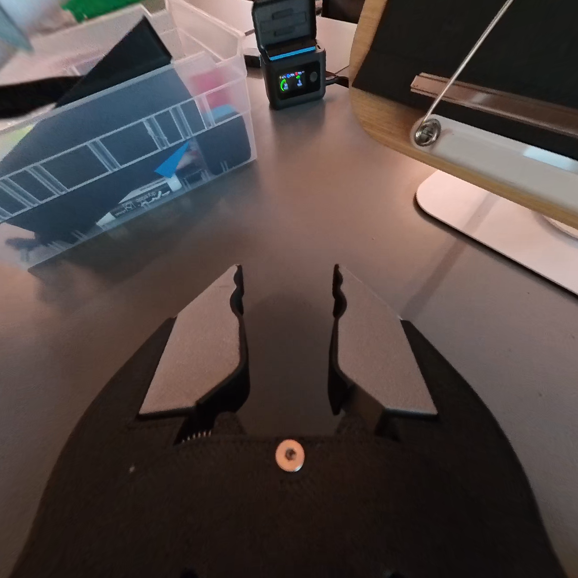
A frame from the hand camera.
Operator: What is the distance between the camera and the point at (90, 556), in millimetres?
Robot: 38
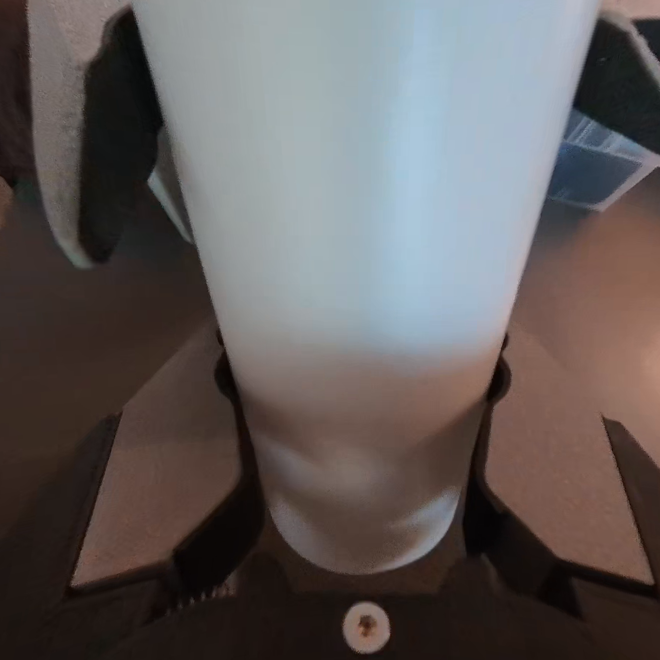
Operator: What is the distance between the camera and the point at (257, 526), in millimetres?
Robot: 77
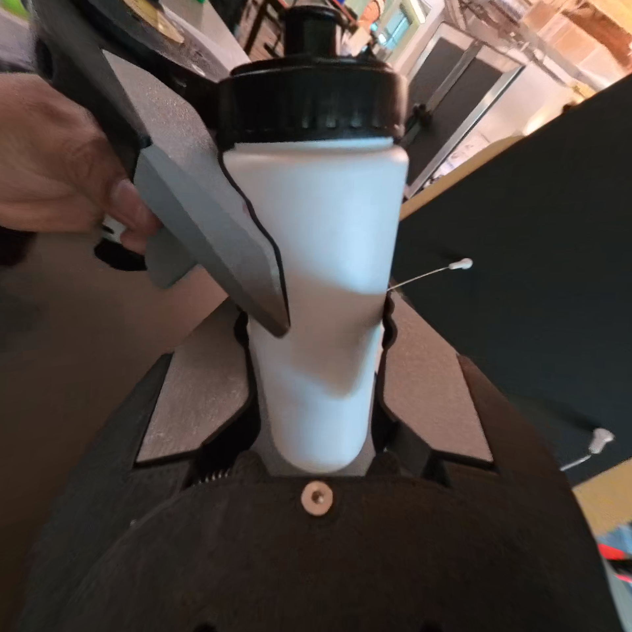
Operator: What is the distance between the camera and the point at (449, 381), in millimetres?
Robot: 80
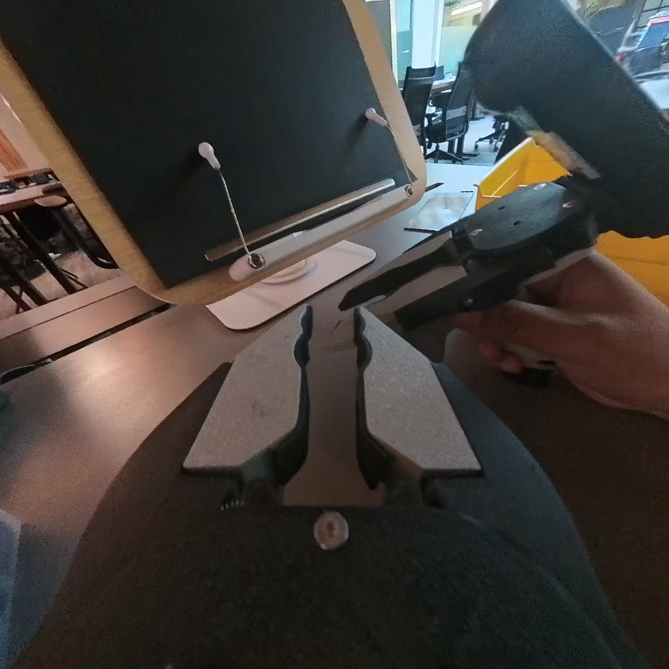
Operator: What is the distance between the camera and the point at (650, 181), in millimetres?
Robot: 113
